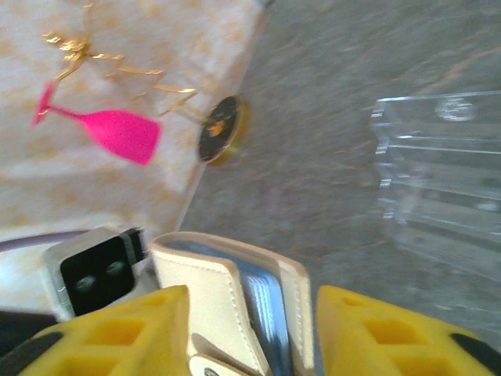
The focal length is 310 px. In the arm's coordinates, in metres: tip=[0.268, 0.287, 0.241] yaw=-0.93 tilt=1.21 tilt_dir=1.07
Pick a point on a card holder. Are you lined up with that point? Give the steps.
Card holder: at (207, 290)
Spot straight below the gripper: (291, 307)
Error right in the image ≈ -0.025 m
Error up in the image ≈ 0.007 m
Image right, in the arm's axes = (cos(yaw), sin(yaw)) = (cos(-0.93), sin(-0.93)) = (0.598, -0.802)
Image up, in the arm's axes = (-sin(yaw), cos(yaw)) = (0.802, 0.598)
Move = error right × image right + error up × image up = -0.025 × (0.598, -0.802) + 0.007 × (0.802, 0.598) = (-0.009, 0.024) m
New position = tip + move = (0.268, 0.287) + (-0.009, 0.024) = (0.259, 0.311) m
Distance to move = √((-0.009)² + 0.024²) = 0.026 m
Lined up (within 0.02 m)? 0.026 ≥ 0.02, so no
